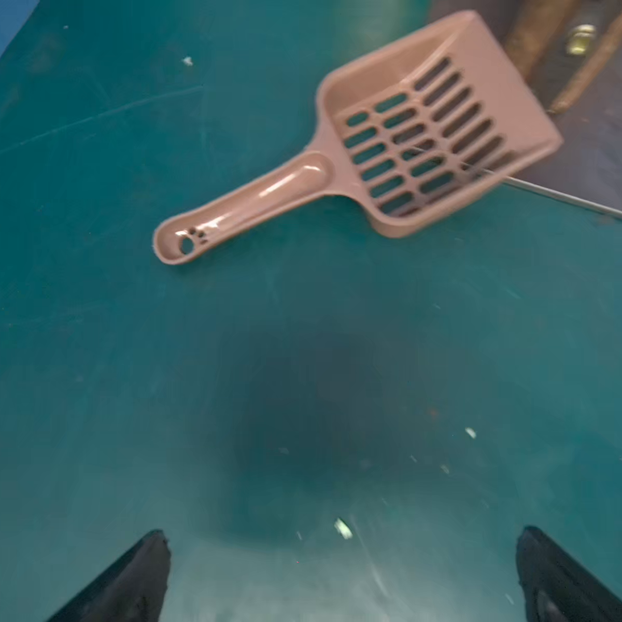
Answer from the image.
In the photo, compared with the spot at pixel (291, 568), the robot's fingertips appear higher.
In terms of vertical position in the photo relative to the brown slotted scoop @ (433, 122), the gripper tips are further down.
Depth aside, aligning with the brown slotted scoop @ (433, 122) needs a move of 5 centimetres to the right and 10 centimetres up.
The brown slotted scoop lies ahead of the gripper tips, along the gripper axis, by 17 centimetres.
